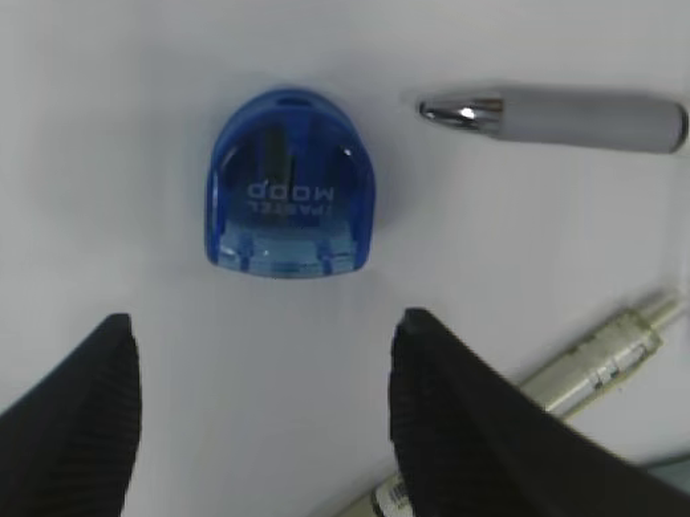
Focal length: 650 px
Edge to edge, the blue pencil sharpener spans 35 mm.
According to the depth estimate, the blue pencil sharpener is 134 mm from the camera.
